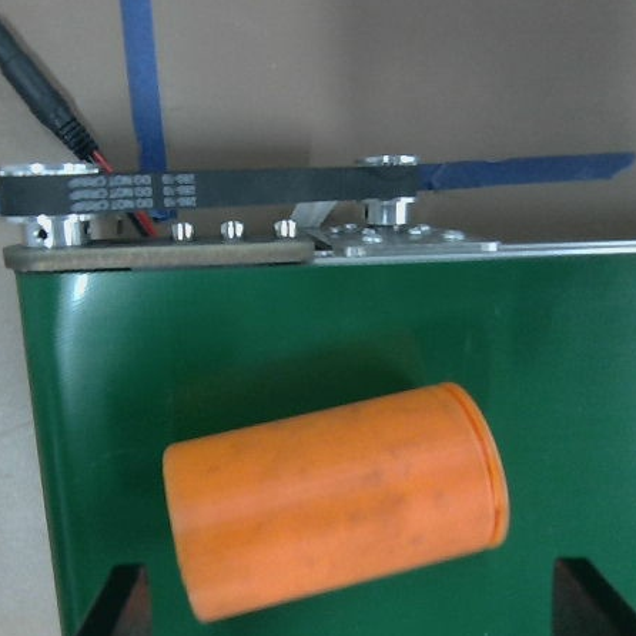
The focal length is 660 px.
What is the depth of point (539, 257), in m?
0.191
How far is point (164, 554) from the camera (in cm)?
19.5
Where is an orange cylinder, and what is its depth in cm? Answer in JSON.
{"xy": [334, 502], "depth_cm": 16.0}
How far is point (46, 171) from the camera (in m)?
0.165
